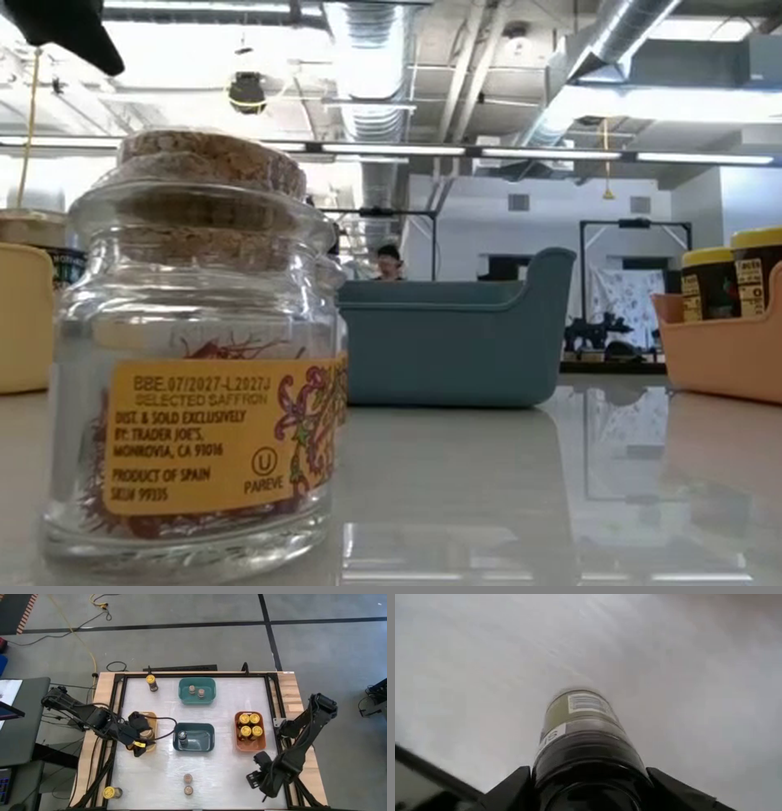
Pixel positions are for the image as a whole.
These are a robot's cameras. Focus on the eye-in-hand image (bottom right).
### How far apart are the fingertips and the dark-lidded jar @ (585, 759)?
0.028 m

